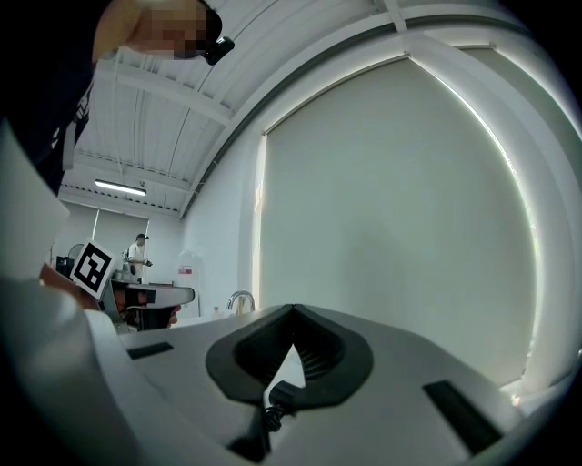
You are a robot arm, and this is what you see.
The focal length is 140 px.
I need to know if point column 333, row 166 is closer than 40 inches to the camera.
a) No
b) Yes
b)

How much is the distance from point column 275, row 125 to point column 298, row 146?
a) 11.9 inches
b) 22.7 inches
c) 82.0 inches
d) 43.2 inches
b)

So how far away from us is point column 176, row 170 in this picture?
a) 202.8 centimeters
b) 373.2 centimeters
a)

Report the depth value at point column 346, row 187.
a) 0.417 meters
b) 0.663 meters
b)

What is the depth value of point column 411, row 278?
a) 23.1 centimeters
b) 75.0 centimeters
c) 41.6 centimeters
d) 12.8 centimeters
c)

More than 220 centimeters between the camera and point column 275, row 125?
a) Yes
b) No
b)

